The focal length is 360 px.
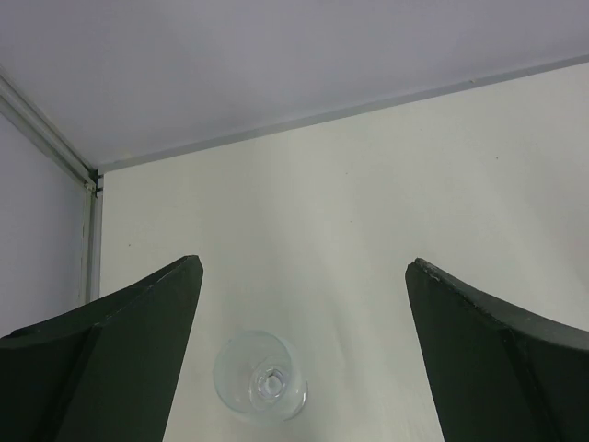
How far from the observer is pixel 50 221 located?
547mm

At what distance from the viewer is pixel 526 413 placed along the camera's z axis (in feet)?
0.226

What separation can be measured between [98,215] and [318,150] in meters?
0.395

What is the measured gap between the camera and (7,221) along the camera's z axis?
0.467 metres

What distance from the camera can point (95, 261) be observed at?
22.23 inches

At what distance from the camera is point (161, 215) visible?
58.8 centimetres

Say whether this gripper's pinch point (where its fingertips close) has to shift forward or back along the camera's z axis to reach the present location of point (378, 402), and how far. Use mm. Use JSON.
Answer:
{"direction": "forward", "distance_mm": 283}

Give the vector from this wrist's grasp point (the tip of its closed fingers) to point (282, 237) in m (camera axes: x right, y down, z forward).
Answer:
(-0.027, 0.005, 0.402)

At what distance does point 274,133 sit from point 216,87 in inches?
5.07

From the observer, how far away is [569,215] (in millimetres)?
533

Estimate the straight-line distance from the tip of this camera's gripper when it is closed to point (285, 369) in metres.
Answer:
0.341

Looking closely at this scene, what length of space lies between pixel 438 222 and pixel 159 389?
0.506 m

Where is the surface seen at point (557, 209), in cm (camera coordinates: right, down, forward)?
(39.2, -1.8, 54.0)

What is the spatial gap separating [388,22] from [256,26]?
0.687 ft

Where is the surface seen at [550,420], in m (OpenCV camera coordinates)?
(0.046, 0.036, 0.064)

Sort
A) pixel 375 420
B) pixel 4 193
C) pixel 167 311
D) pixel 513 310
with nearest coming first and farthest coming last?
pixel 513 310, pixel 167 311, pixel 375 420, pixel 4 193

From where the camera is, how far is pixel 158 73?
543 millimetres

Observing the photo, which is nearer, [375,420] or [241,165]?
[375,420]

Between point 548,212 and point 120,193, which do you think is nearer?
point 548,212

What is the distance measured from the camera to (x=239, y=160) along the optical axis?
632 millimetres

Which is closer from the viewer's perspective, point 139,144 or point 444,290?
point 444,290

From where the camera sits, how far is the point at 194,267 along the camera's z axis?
0.145 metres

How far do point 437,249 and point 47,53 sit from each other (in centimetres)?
60.8

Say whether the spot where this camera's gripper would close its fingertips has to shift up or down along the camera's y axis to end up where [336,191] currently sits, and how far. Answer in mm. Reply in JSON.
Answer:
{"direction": "up", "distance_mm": 69}

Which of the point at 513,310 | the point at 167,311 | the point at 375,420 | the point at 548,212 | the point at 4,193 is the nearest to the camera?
the point at 513,310

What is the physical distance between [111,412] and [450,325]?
0.299 feet

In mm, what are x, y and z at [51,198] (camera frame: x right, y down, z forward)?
(-392, -36, 563)
